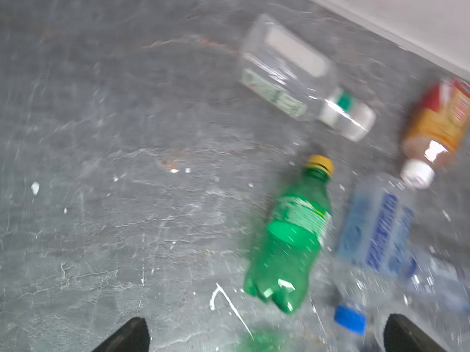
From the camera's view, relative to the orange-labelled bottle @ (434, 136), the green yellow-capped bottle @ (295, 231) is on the left.
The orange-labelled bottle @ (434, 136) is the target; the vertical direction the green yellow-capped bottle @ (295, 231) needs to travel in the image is up.
